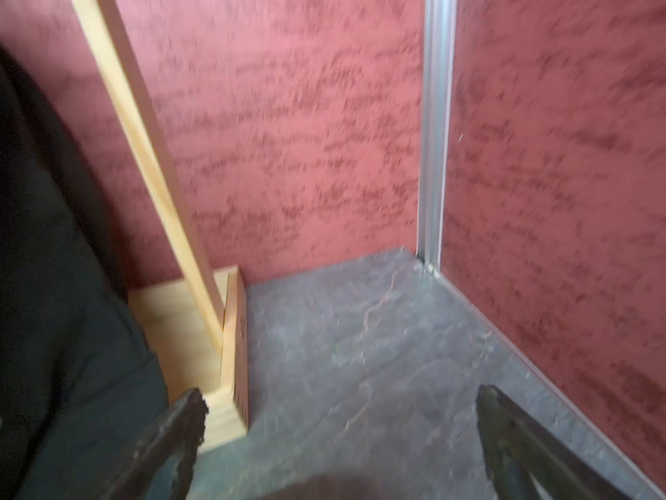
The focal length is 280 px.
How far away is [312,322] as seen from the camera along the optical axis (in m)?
0.410

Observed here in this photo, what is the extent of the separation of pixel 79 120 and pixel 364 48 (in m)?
0.389

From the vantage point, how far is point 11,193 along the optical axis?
27.5 centimetres

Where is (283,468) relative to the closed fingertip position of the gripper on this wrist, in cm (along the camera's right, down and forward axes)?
(-4.7, 13.5, 16.2)

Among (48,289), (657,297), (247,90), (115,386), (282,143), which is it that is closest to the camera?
(657,297)

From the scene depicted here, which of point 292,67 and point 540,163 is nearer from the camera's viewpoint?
point 540,163

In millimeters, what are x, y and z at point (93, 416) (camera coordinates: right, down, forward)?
(-203, 132, 243)

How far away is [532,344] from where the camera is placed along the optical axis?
0.358 m

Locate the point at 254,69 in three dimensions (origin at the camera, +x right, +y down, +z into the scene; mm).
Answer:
(-106, -228, 376)

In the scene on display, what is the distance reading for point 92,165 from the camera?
384 mm

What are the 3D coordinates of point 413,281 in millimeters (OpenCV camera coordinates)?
(132, 48, 459)

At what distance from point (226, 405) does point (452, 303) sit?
31.4 cm

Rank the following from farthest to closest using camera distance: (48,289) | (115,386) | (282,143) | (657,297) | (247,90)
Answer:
1. (282,143)
2. (247,90)
3. (48,289)
4. (115,386)
5. (657,297)

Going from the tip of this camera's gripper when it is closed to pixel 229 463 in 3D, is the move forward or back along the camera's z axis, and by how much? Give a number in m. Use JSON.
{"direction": "forward", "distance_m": 0.170}

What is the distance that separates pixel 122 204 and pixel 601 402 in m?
0.628

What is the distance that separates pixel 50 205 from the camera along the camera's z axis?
292 mm

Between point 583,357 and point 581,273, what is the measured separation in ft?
0.286

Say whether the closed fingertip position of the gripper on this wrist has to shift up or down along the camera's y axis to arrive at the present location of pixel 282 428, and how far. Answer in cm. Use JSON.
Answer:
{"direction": "down", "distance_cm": 11.9}

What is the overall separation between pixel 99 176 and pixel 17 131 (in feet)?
0.348

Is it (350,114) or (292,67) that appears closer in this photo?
(292,67)

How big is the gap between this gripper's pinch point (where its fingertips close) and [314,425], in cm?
22.3

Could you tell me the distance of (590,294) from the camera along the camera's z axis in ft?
0.894

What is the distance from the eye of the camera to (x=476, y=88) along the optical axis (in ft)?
1.199

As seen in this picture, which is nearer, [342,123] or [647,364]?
[647,364]

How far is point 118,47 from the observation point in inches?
8.51

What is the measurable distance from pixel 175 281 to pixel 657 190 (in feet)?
1.808

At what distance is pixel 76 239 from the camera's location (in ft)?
0.993
